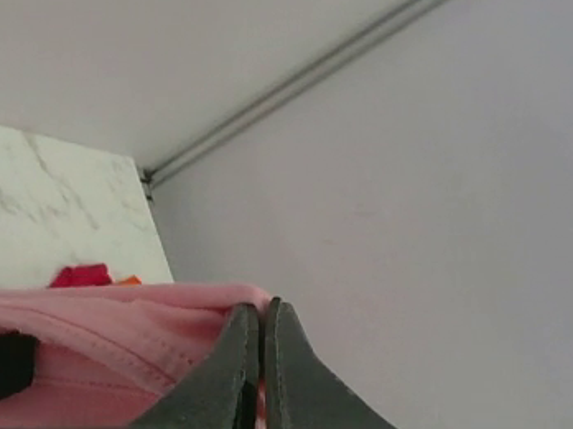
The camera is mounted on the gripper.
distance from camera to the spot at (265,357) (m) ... 0.112
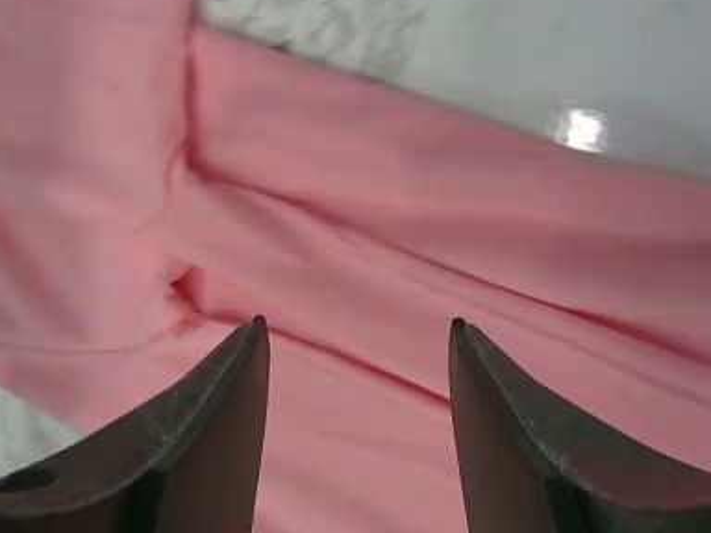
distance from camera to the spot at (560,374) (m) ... 0.221
